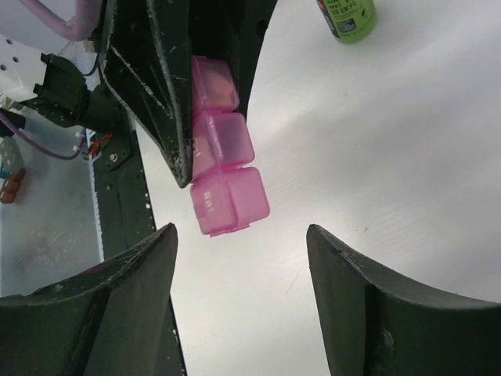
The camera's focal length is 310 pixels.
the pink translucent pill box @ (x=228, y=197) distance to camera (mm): 138
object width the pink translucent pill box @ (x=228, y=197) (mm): 37
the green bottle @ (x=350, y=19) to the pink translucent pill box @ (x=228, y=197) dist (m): 0.270
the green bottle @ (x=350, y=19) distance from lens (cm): 30.9
